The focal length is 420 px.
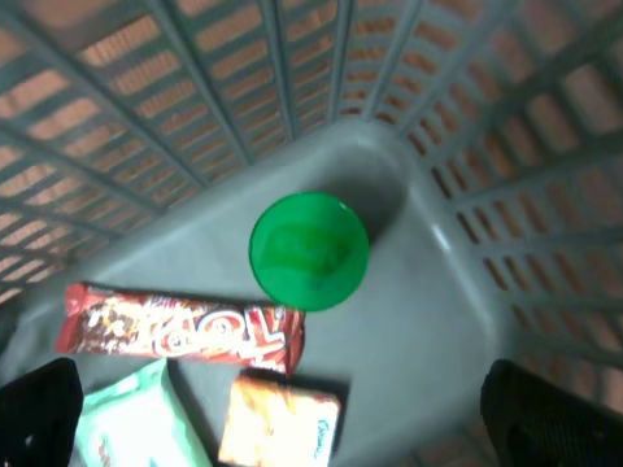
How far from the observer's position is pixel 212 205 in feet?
1.040

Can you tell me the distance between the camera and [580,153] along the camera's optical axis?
156 mm

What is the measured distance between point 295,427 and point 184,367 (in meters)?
0.091

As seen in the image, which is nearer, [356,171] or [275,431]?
[275,431]

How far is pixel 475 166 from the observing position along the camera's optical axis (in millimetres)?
227

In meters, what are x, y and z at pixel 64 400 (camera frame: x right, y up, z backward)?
(-0.054, -0.037, -0.088)

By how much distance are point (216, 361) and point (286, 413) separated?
6.0cm

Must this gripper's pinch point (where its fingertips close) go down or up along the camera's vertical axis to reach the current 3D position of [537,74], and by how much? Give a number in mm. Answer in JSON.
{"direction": "up", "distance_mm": 89}

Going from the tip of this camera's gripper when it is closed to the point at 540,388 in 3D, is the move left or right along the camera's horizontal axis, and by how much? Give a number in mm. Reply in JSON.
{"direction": "right", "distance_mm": 51}

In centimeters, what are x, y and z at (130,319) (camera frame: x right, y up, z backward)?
(-13.2, -6.3, -29.8)

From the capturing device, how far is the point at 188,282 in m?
0.311

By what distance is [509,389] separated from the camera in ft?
0.291

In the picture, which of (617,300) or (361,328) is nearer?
(617,300)

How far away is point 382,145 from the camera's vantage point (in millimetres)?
314

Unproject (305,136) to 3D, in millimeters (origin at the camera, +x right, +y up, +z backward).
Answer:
(-5, 73, -318)

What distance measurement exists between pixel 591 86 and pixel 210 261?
24.9cm

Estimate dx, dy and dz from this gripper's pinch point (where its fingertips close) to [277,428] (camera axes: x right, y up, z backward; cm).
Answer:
(-1.5, -9.9, -19.1)

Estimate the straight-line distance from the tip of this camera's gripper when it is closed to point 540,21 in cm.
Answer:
13.5

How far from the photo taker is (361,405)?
0.304 m

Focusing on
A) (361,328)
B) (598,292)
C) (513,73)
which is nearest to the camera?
(513,73)

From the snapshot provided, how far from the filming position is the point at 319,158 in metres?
0.319

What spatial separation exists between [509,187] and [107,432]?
0.300m

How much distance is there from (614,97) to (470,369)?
0.224 meters

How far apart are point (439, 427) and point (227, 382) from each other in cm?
15.2

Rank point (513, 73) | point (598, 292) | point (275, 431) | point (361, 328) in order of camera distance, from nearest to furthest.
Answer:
1. point (513, 73)
2. point (598, 292)
3. point (275, 431)
4. point (361, 328)

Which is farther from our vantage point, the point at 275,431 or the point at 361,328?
the point at 361,328

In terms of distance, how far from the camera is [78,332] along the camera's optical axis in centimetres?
29.5
